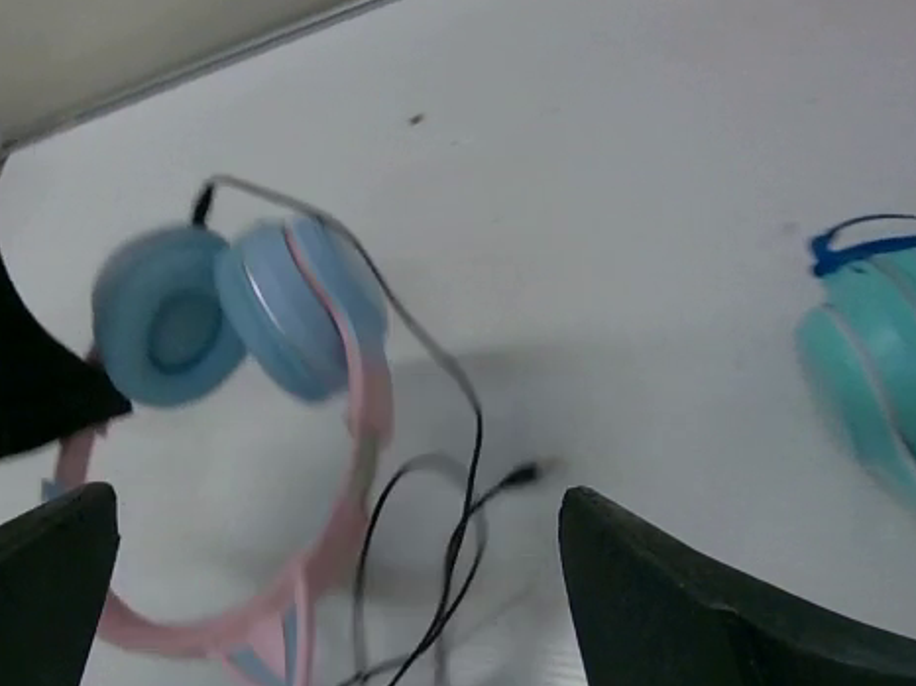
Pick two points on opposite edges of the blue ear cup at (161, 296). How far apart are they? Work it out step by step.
Physical size ≈ 8.0 cm
Edge pixels: (151, 235), (180, 404)
Size in the image = √((180 − 151)² + (404 − 235)²) = 171 px
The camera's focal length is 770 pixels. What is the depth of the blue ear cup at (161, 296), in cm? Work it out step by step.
Distance from the camera = focal length × physical size / size in the image = 770 × 8.0 / 171 = 36.0 cm
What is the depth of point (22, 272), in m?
0.777
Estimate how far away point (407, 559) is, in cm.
41.6
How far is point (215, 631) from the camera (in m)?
0.303
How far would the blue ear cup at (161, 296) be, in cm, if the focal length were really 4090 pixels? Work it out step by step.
Distance from the camera = focal length × physical size / size in the image = 4090 × 8.0 / 171 = 191.3 cm
